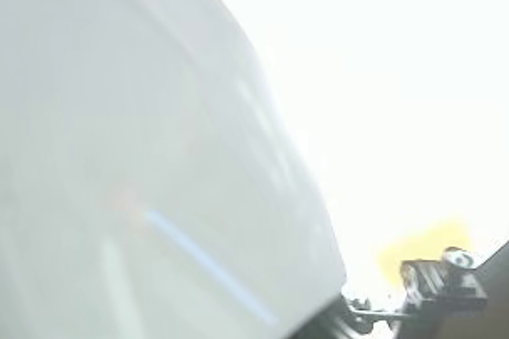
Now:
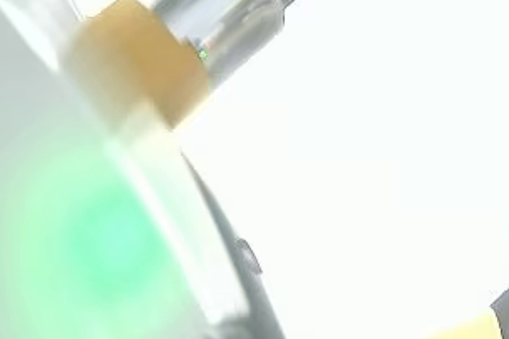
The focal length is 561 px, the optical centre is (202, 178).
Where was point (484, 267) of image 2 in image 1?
[479, 221]
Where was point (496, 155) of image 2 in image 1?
[483, 100]
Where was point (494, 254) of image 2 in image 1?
[489, 207]
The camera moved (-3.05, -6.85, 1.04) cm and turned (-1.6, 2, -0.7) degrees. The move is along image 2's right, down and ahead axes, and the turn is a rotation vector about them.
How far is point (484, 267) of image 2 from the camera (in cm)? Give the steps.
Match in image 1: (479, 221)
Lens distortion: too large to triangulate
Depth ≈ 64.5 cm
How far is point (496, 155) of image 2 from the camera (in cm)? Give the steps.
Match in image 1: (483, 100)
Lens distortion: too large to triangulate
Depth ≈ 56.4 cm
